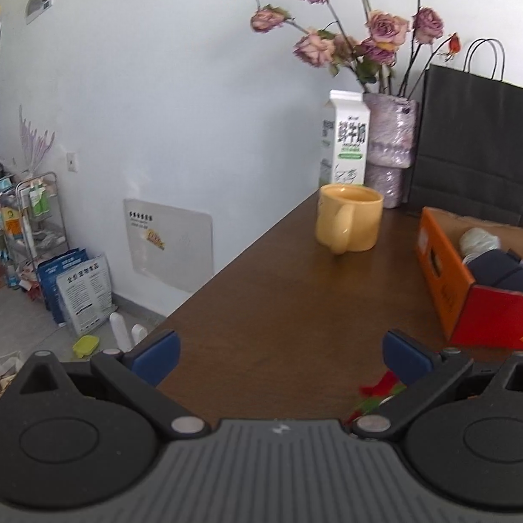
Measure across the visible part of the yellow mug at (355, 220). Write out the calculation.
Actual size ≈ 9.1 cm
Edge pixels: (317, 217), (379, 222)
Size in pixels = sqrt((379 - 317)^2 + (222 - 217)^2) = 62 px
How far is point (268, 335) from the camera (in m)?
0.28
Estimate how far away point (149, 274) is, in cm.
121.3
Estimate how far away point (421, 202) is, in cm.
61.2
